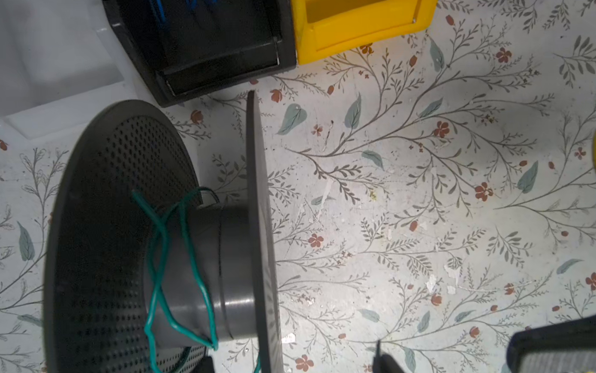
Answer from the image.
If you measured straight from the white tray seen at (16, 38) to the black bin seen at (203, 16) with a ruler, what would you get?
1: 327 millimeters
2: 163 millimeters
2
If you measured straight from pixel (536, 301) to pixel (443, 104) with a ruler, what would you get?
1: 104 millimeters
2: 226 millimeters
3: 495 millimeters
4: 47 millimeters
2
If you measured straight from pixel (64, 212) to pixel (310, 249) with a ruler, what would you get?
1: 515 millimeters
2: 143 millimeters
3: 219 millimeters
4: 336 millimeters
3
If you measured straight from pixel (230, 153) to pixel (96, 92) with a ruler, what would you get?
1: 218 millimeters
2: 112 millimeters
2
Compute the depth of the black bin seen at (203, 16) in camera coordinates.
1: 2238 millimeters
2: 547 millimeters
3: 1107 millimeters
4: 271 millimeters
4
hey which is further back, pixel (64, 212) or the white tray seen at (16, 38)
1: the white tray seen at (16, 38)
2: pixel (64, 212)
1
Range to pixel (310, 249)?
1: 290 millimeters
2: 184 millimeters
1
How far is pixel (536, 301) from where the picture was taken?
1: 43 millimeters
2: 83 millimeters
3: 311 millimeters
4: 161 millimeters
3
